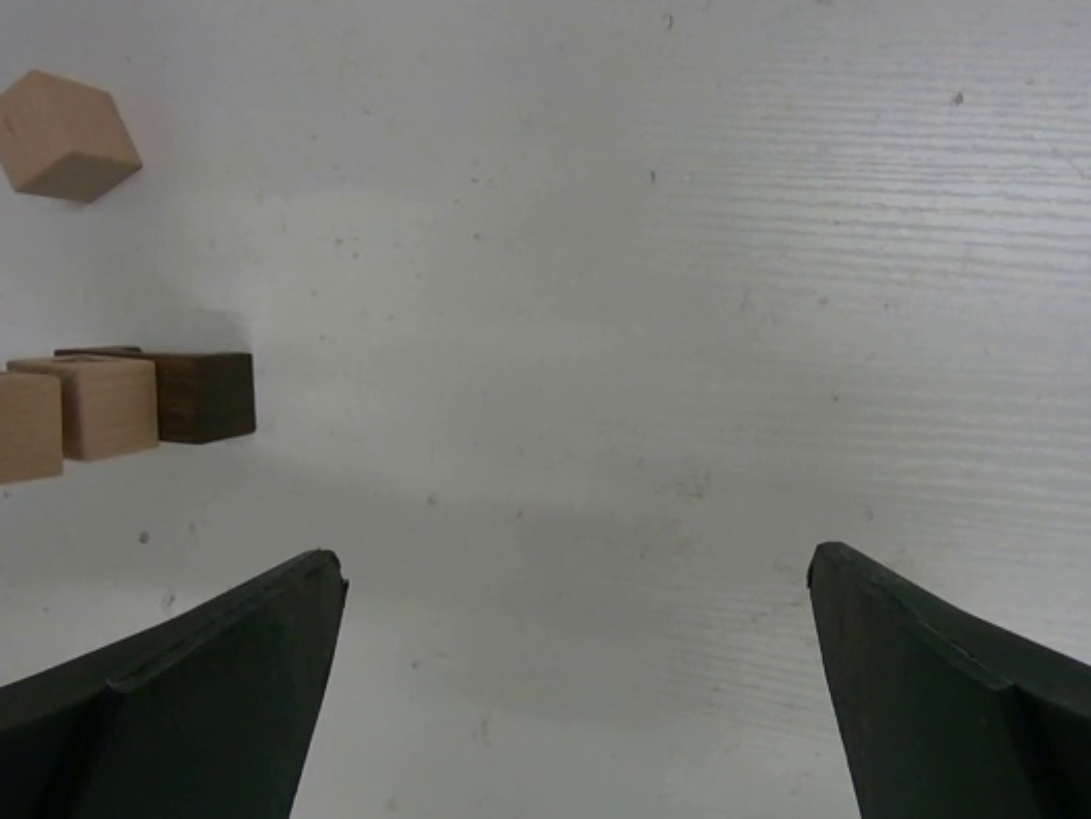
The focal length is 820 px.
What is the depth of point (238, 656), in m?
0.109
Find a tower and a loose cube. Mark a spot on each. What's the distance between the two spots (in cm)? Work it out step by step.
Tower: at (199, 398), depth ≈ 27.0 cm
Loose cube: at (58, 135), depth ≈ 26.4 cm
Offset across the image ≈ 9.6 cm
Depth offset = 27.0 - 26.4 = 0.6 cm
Total distance = √(offset across the image² + depth offset²) = √(9.6² + 0.6²) = 9.6 cm
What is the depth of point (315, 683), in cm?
13.6
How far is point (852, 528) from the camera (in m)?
0.248
